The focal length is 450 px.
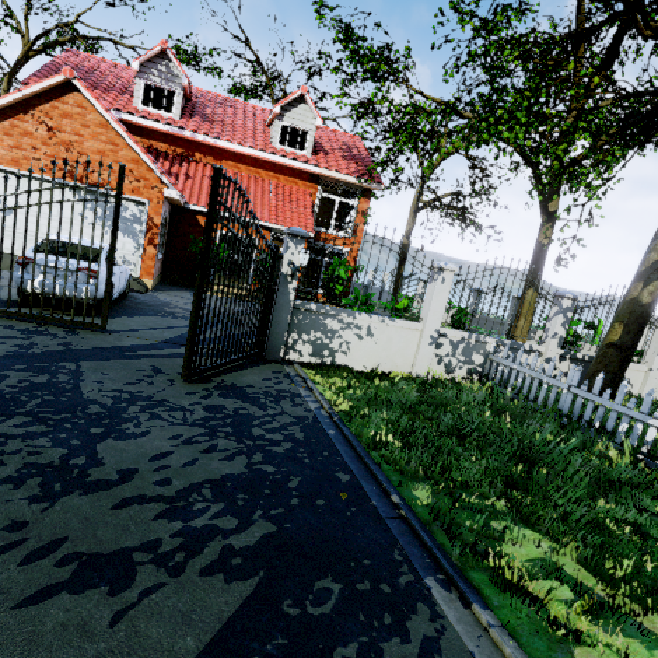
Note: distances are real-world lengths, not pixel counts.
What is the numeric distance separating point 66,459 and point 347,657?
2.73 metres

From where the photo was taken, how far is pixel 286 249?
8.63m

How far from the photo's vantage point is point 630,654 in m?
2.74

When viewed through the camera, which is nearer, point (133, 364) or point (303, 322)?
point (133, 364)

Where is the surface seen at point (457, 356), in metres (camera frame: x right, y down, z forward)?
(2.89, 0.66, 10.23)

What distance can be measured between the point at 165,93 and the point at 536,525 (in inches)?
845

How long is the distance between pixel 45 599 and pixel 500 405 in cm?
803

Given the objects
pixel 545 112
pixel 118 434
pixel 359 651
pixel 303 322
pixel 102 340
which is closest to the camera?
pixel 359 651

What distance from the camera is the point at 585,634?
2.92 metres

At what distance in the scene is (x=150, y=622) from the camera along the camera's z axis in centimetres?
227

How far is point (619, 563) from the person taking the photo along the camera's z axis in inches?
147

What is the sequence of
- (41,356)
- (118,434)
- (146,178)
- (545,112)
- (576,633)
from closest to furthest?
(576,633) < (118,434) < (41,356) < (545,112) < (146,178)

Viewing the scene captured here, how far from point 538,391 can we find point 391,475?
563 cm

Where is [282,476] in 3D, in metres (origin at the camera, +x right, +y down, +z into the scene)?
(-0.45, 1.42, 4.19)

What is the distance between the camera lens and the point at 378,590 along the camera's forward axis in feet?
9.61

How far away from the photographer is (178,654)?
2120 mm

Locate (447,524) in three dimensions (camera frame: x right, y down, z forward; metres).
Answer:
(1.04, 1.73, 3.87)

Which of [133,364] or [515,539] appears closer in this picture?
[515,539]

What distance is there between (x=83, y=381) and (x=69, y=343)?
6.08 ft

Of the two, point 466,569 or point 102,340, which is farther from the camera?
point 102,340

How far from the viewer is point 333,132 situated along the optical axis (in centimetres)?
2607

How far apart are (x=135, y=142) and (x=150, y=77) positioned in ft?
23.6

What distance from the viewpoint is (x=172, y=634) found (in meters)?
2.22
